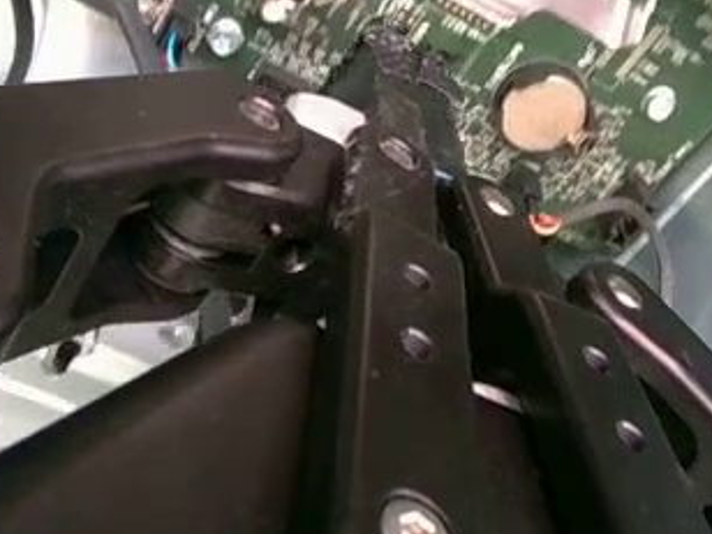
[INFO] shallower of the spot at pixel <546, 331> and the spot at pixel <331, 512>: spot at pixel <331, 512>
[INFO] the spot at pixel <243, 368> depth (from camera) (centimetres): 8.0
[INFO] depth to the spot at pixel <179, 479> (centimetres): 6.8
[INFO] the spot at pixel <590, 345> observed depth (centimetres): 10.1
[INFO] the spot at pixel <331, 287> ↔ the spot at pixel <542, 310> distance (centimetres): 2.5
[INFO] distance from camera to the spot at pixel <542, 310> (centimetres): 10.3
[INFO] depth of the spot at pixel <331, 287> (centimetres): 9.4
